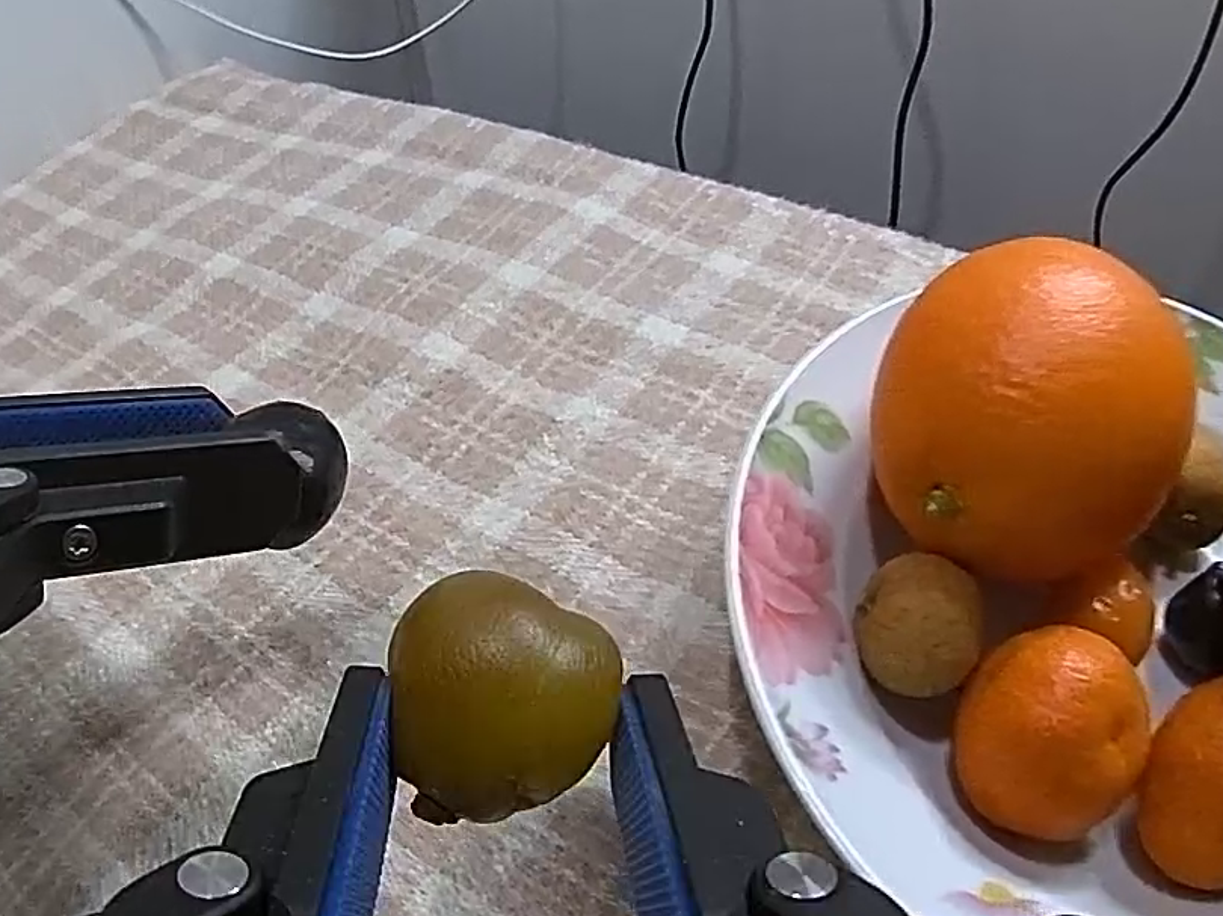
<question>Tell me how wide the green-brown fruit seen at (500, 685) is.</question>
<answer>1 inch</answer>
<question>Which is at a greater distance from the camera, the green-brown fruit seen at (500, 685) or the flowered white plate seen at (793, 501)?
1. the green-brown fruit 2. the flowered white plate</question>
<answer>2</answer>
<question>How far are the green-brown fruit seen at (500, 685) and the flowered white plate seen at (793, 501) from each other?
1. 8 inches 2. 5 inches 3. 2 inches 4. 3 inches</question>
<answer>4</answer>
